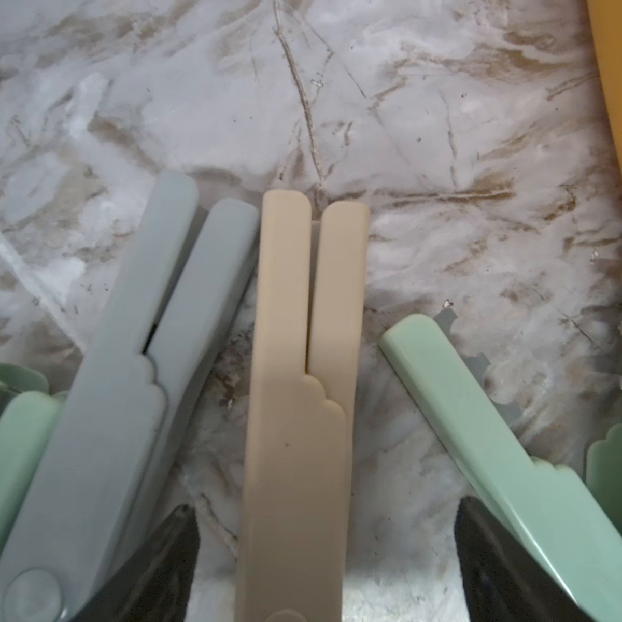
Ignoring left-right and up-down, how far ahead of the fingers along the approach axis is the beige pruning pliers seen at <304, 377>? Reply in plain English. 25 mm from the fingertips.
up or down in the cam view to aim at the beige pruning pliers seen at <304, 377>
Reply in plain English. That's a move up.
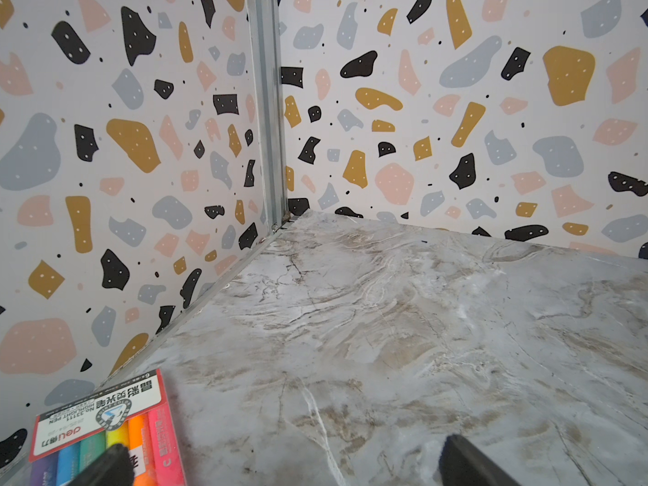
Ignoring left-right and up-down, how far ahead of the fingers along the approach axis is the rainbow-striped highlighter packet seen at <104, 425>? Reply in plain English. 95 mm from the fingertips.
